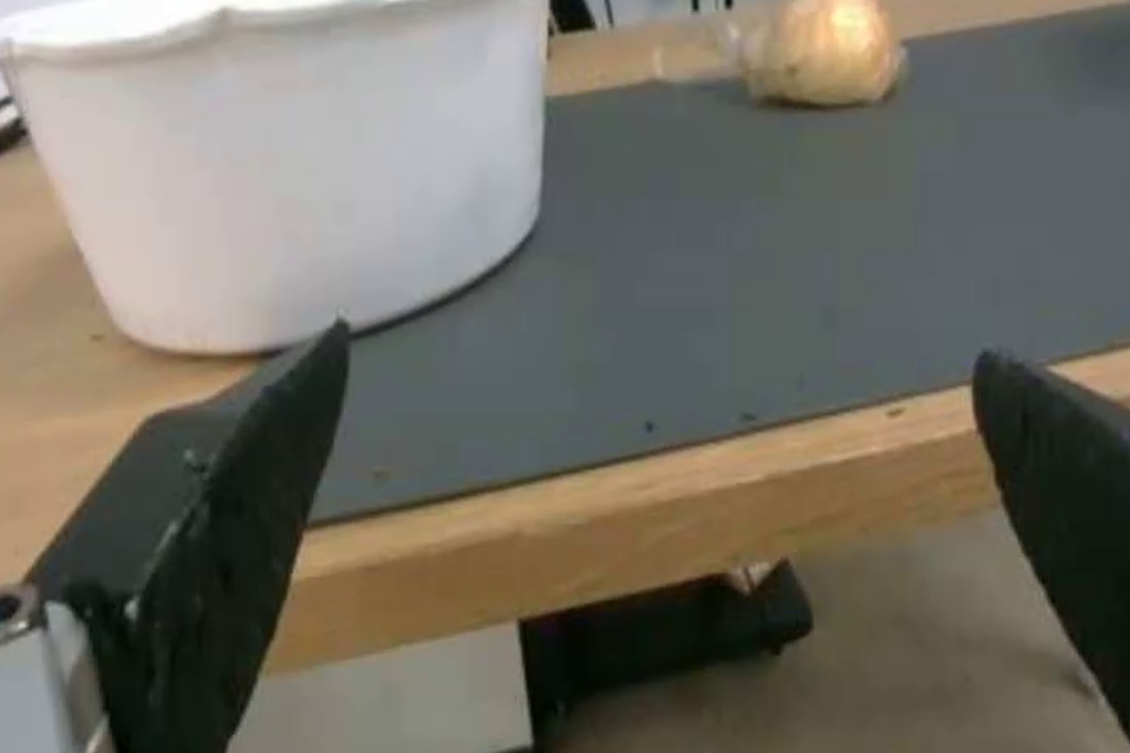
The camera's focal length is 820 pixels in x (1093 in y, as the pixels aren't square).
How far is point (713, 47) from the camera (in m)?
0.66
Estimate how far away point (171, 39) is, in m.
0.24
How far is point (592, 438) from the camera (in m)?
0.24
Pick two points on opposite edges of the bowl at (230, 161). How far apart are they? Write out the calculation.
Actual span ~ 18.4 cm
Edge pixels: (57, 198), (544, 96)
Span in pixels = sqrt((544 - 57)**2 + (198 - 96)**2) = 498 px
